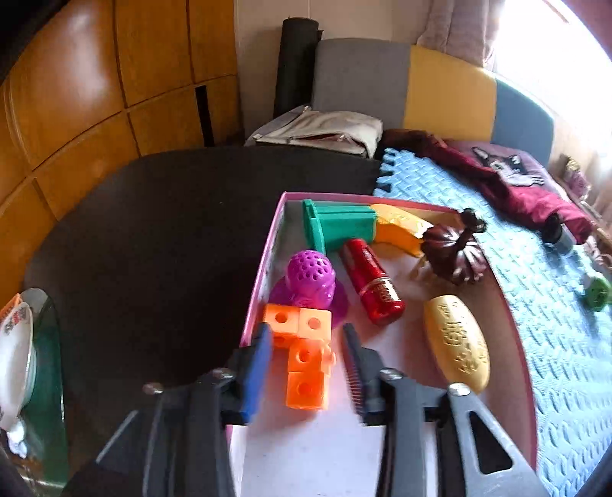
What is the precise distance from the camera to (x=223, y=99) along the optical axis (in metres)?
0.919

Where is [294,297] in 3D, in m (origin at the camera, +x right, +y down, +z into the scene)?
(-0.006, 0.019, 0.146)

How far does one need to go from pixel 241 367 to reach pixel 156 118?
958 mm

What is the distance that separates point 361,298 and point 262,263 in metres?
0.071

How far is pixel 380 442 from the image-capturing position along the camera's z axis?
0.104m

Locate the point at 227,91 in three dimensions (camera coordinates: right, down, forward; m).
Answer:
(-0.400, -0.913, 0.923)

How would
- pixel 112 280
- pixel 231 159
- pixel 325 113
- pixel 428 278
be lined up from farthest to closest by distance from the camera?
pixel 325 113, pixel 231 159, pixel 112 280, pixel 428 278

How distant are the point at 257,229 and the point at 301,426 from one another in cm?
20.8

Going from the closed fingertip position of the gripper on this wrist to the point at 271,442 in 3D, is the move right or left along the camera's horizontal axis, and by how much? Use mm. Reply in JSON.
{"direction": "left", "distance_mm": 18}

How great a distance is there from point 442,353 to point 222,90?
51.68 inches

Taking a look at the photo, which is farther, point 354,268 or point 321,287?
point 354,268

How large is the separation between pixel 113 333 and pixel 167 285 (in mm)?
84

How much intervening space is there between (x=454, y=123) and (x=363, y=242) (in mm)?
894

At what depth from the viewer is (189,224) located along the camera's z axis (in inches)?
10.98

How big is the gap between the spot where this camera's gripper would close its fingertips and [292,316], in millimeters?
12

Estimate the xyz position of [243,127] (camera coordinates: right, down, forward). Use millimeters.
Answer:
(-356, -823, 1179)

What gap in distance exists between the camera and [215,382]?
0.236 ft

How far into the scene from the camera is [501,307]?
13.5 cm

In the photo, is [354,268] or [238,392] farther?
[354,268]

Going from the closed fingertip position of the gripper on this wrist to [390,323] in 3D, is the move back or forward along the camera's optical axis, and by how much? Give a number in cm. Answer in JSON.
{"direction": "forward", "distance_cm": 2.2}

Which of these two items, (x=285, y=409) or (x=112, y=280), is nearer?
(x=285, y=409)

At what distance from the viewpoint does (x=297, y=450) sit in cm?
10.4

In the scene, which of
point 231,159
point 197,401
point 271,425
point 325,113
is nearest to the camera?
point 197,401

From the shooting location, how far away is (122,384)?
145 millimetres

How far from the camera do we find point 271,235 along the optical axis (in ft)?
0.578

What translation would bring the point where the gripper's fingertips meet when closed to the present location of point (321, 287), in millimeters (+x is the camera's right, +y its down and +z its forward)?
(11, -23, 10)

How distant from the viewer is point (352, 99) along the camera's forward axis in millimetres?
739
